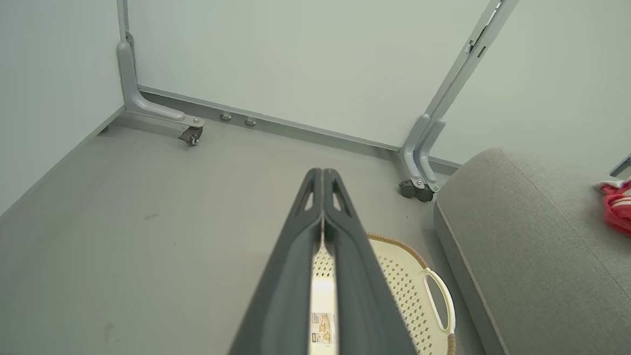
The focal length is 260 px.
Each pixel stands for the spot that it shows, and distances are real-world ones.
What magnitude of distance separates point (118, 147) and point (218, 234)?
0.388 meters

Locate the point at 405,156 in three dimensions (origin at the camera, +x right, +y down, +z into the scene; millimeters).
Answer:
(335, -79, 973)

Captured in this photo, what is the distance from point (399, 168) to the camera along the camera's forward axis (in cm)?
103.4

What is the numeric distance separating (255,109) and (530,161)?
76.9 cm

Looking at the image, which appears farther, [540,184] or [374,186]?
[374,186]

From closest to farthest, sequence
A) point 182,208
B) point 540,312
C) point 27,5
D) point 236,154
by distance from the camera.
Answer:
1. point 27,5
2. point 540,312
3. point 182,208
4. point 236,154

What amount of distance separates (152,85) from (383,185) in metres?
0.820

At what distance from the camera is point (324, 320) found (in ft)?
1.722

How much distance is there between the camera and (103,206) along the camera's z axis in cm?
56.6

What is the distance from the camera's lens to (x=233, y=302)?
511 millimetres

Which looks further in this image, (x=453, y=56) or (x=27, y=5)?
(x=453, y=56)

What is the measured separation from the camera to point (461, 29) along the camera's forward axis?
73.5cm

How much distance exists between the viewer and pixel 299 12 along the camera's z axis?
2.255 feet

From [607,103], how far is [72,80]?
162.6 cm

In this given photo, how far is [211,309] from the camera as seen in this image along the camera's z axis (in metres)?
0.492

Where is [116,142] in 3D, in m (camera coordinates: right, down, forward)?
(-0.548, -0.095, 0.704)

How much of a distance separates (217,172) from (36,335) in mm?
465

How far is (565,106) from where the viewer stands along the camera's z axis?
917 mm

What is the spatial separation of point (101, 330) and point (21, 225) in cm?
28.3

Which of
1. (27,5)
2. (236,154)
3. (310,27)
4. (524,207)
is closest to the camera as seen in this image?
(27,5)

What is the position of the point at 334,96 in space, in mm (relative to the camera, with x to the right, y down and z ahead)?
(63, -268, 855)

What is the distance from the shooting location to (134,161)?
67.7 cm

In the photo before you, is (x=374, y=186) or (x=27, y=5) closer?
(x=27, y=5)
